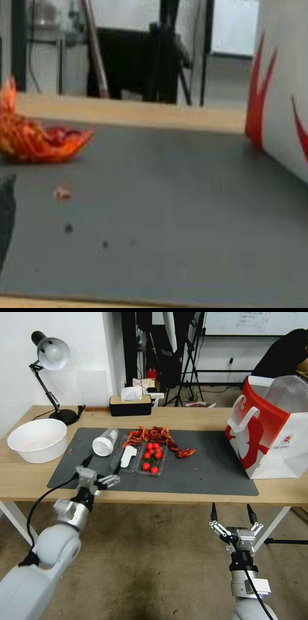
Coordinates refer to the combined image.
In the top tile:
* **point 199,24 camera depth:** 2.66 metres
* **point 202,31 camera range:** 2.65 metres
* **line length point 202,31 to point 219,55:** 0.15 metres
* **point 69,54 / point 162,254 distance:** 2.31 metres
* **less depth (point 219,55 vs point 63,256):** point 63,256
